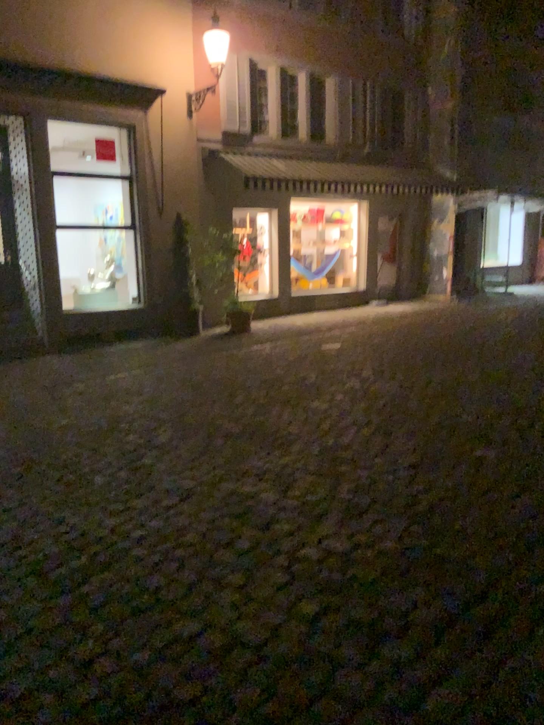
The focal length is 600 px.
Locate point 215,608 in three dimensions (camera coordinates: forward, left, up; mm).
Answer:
(2596, 240, -1100)

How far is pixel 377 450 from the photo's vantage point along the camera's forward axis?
176 inches

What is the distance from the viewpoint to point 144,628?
2.49 m

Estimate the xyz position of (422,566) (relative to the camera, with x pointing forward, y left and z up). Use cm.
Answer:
(281, -71, -99)

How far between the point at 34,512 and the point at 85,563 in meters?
0.89

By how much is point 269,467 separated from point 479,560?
1.80 metres

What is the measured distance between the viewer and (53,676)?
2.21 m

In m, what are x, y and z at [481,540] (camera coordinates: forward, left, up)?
(2.99, -1.05, -0.93)

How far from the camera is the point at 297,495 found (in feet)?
12.3

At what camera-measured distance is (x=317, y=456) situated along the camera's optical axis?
4.47 meters

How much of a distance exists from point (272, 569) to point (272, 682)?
0.78 m

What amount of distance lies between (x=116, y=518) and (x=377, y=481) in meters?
1.64

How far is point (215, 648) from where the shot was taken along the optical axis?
233 centimetres

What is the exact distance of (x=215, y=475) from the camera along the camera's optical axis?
4176mm

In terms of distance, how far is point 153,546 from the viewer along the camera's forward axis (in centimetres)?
321

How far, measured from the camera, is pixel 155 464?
4480 mm
